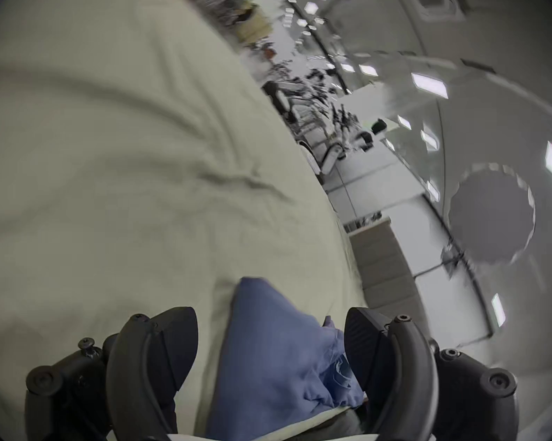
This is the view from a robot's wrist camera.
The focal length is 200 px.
**Which is closer to the camera if you compare point [397, 196] and point [120, 184]? Reply in plain English.**
It looks like point [120, 184] is nearer.

**Which is closer to the camera if you compare point [398, 200] and point [191, 288]? Reply in plain English.**
It looks like point [191, 288] is nearer.

**Which is closer to the camera if you compare point [202, 156] and point [357, 275]? Reply in plain English.**
It looks like point [202, 156] is nearer.

**For this image, is point [142, 103] less than 10 inches away from the camera?**
yes

